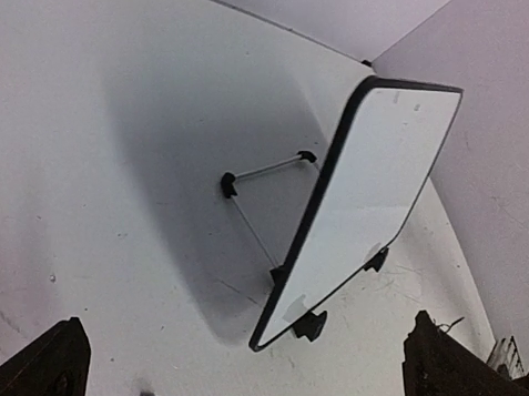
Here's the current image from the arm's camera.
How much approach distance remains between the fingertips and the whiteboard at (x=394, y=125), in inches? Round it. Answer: About 6 in, forward only.
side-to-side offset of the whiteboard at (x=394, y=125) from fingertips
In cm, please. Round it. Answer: For the whiteboard at (x=394, y=125): 9 cm to the right.
